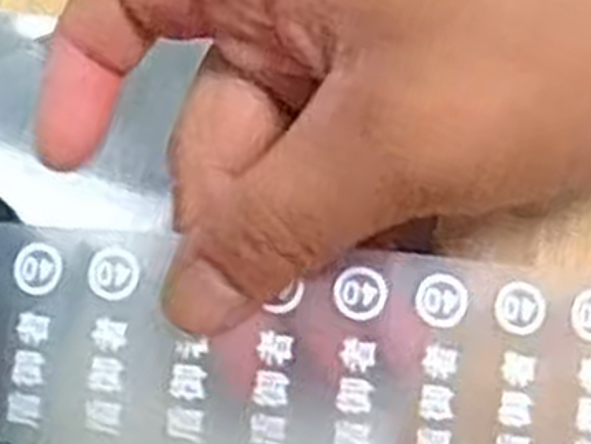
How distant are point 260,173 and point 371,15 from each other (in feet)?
0.114

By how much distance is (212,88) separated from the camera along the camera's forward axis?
25.3 centimetres

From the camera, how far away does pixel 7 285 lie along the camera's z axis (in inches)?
10.25

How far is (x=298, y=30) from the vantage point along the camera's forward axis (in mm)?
231

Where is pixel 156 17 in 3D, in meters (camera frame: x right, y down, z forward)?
(-0.027, -0.039, 0.250)

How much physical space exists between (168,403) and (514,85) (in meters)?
0.090

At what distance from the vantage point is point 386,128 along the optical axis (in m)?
0.216

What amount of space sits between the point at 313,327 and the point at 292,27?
0.059 metres

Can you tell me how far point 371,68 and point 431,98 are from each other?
12mm

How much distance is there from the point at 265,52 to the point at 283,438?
7.3 cm

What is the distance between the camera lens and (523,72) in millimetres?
215

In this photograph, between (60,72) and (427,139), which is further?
(60,72)

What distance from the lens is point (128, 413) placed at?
25.1cm

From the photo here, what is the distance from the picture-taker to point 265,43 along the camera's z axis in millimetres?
240

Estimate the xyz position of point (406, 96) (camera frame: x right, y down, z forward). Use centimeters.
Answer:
(1.8, -2.1, 21.6)

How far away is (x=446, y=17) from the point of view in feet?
0.713

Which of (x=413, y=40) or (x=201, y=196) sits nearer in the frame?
(x=413, y=40)

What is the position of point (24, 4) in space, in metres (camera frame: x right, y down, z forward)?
(-0.066, -0.053, 0.315)

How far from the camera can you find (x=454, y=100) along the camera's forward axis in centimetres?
21.5

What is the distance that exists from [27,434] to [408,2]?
0.111 meters

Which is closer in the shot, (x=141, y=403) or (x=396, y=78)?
(x=396, y=78)
